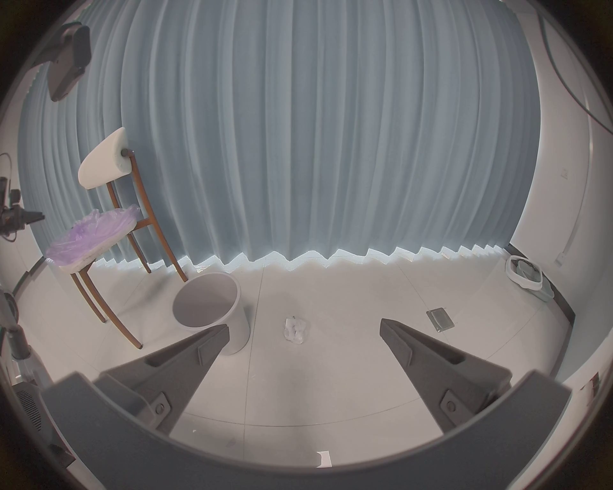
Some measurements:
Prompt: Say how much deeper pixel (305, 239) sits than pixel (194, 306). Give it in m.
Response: Around 0.410 metres

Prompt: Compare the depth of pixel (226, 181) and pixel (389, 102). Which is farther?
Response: Pixel (226, 181)

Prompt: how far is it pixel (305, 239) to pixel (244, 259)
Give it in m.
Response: Around 0.376 metres

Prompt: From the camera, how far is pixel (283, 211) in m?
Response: Around 0.774 metres

